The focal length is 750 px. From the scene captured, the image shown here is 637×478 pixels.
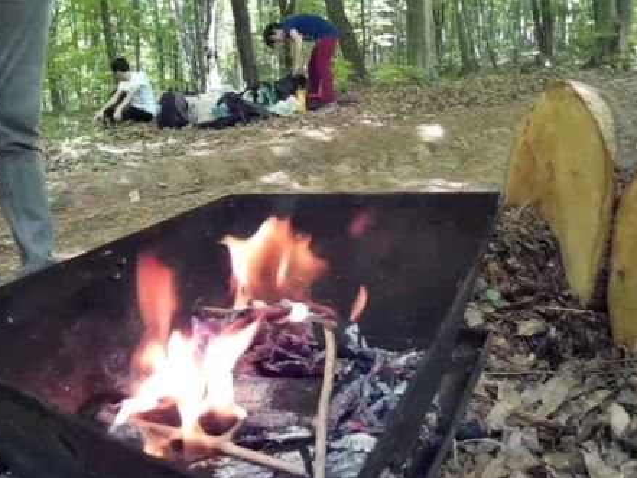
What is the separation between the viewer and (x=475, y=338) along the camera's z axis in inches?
91.3

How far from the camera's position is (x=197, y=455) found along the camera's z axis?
1.67 m

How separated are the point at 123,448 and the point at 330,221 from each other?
1380mm

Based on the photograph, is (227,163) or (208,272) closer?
(208,272)

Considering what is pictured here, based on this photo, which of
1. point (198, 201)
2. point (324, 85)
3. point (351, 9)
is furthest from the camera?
point (351, 9)

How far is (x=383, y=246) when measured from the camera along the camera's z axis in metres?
2.50

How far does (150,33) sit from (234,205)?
18.5 meters

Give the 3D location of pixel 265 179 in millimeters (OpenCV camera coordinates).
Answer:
(-397, -439, 5545)

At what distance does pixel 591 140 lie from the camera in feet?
8.92

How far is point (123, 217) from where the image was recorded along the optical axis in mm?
4660

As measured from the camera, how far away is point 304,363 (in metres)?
2.12

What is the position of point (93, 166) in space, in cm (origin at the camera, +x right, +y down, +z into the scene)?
(-183, -59, 604)

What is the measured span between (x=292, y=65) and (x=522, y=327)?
6.92m

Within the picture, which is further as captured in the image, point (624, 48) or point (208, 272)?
point (624, 48)

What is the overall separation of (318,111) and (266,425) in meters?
6.18

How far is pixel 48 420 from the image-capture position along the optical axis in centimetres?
131

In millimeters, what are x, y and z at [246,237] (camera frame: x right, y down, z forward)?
(-247, -6, 2565)

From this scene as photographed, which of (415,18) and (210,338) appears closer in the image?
(210,338)

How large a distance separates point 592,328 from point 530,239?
1.61 ft

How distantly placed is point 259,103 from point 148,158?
6.83ft

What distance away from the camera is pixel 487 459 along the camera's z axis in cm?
206

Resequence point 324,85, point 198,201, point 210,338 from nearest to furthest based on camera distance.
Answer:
1. point 210,338
2. point 198,201
3. point 324,85

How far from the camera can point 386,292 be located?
99.6 inches
